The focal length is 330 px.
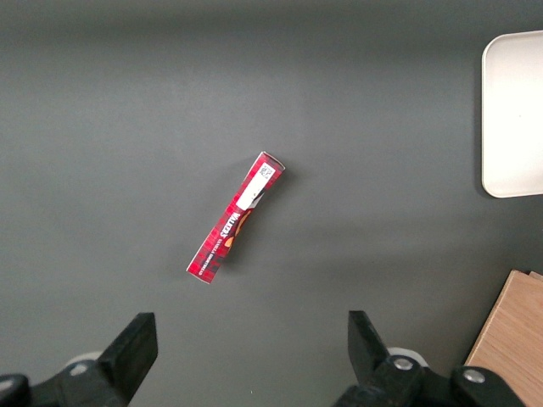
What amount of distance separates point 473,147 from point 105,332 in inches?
29.05

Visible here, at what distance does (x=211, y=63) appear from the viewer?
0.525 meters

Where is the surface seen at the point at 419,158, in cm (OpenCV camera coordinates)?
(24.4, -8.2, 55.0)

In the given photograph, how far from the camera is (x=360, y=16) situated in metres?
0.511

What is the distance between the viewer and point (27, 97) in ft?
1.752

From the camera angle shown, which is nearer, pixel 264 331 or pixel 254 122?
pixel 254 122

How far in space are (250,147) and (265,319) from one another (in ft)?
1.017

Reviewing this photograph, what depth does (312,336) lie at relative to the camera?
60.8cm

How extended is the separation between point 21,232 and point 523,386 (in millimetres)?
866

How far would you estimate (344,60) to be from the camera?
0.523 metres

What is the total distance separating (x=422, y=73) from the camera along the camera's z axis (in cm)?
52.6

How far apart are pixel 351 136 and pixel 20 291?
0.643 m

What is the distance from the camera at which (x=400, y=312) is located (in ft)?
1.968

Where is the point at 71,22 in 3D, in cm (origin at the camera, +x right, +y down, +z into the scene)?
(-31.8, -29.2, 51.5)

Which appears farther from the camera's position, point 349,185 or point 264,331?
point 264,331

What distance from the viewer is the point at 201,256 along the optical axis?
0.504 meters

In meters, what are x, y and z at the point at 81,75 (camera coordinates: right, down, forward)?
(-0.311, -0.214, 0.529)

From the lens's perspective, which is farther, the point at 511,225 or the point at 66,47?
the point at 511,225

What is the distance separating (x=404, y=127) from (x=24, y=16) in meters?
0.627

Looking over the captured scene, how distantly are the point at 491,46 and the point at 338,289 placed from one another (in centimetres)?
46.9

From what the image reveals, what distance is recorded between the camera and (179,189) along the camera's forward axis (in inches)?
21.98
